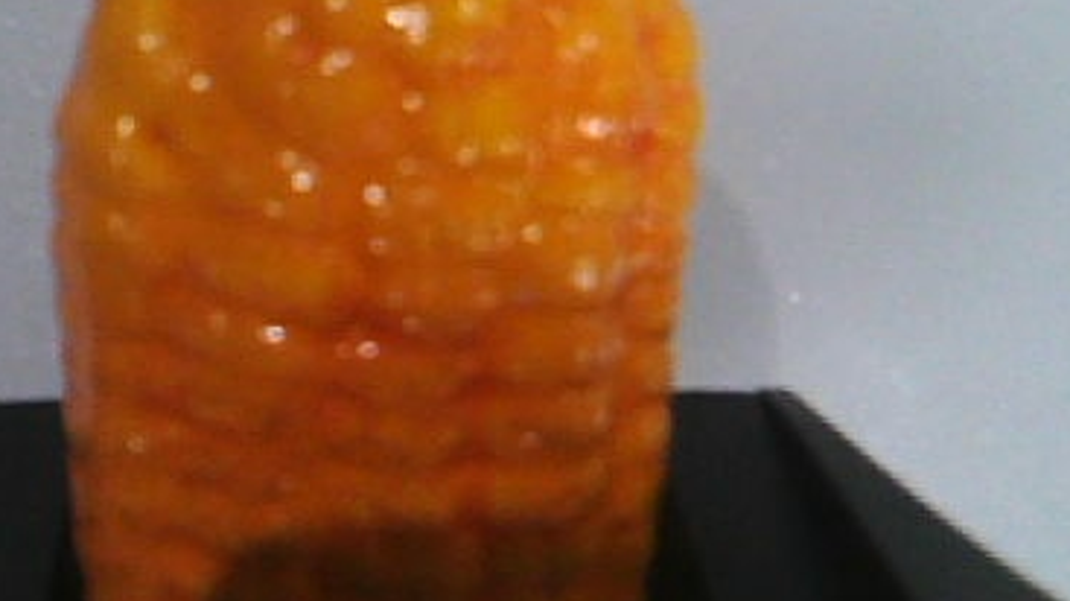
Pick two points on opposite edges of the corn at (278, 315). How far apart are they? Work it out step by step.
Actual span ~ 3.9 cm
Edge pixels: (62, 315), (674, 315)
Span in pixels = 674 - 62 = 612 px
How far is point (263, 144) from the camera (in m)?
0.082
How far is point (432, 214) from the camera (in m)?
0.081
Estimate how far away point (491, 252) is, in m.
0.082
